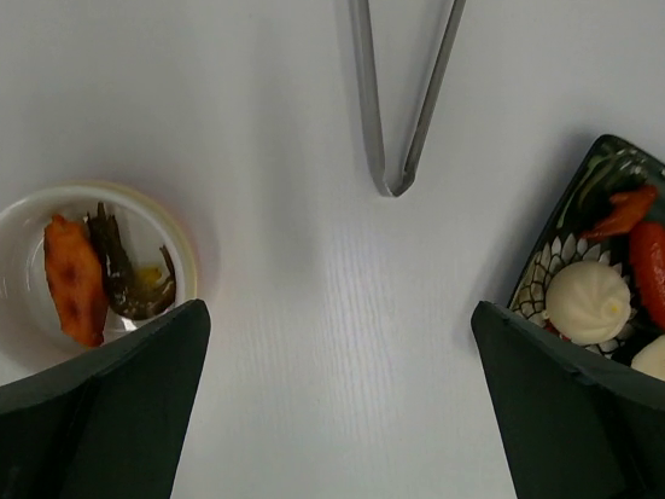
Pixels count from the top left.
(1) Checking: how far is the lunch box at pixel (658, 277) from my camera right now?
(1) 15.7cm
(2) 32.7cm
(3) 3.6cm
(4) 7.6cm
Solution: 2
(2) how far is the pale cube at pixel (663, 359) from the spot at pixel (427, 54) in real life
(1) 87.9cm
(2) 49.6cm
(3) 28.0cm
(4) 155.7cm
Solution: 3
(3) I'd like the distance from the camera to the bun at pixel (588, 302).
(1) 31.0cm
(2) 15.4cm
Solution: 1
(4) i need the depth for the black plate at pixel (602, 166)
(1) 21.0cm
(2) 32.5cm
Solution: 2
